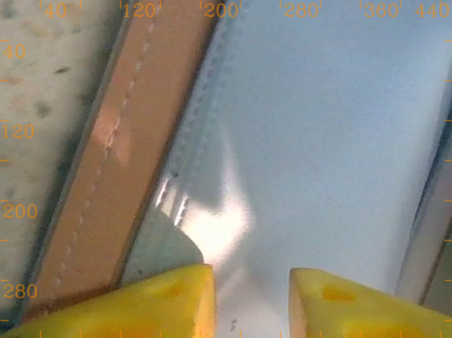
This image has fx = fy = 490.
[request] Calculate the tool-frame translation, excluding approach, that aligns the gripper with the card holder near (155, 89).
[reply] 15 mm to the left and 41 mm up
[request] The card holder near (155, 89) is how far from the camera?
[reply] 78 mm
